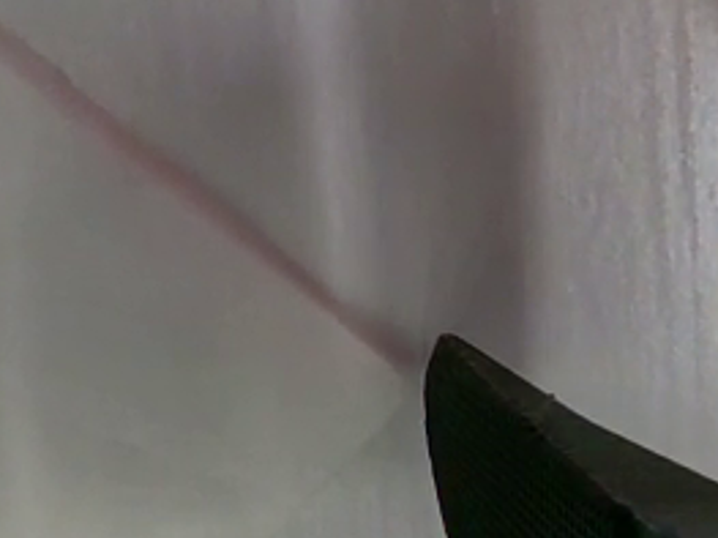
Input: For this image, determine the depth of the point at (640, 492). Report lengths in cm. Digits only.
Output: 9.9
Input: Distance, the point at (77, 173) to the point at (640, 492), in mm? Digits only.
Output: 88
